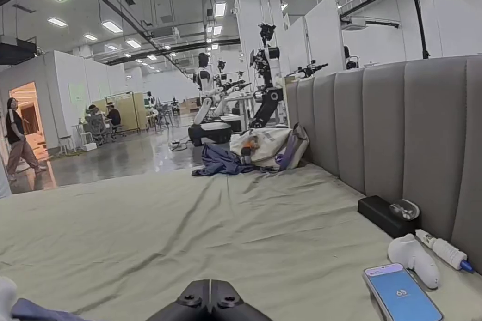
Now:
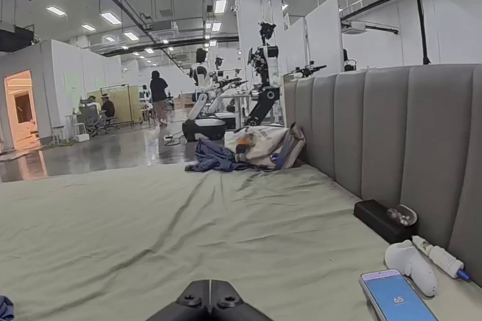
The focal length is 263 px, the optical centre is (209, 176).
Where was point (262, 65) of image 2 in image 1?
[265, 67]
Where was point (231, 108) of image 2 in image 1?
[236, 111]
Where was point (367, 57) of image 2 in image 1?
[368, 52]
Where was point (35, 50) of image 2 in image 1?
[39, 62]
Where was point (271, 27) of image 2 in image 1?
[271, 29]
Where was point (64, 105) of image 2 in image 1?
[70, 116]
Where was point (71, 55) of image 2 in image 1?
[74, 65]
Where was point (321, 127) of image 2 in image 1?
[323, 126]
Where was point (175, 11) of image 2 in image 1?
[175, 17]
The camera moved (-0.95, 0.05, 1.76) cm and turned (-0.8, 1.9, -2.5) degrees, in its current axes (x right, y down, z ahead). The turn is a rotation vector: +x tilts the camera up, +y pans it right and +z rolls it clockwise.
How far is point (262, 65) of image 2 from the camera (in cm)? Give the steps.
Match in image 1: (265, 67)
Lens distortion: too large to triangulate
Depth ~ 254.3 cm
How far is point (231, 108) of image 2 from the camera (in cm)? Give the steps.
Match in image 1: (236, 111)
Lens distortion: small
With the camera's turn undone = (236, 111) rotated by (0.8, -1.9, 2.5) degrees = (230, 108)
Disparity in x = 230 - 231 = -1 px, too small to triangulate
Depth ~ 526.5 cm
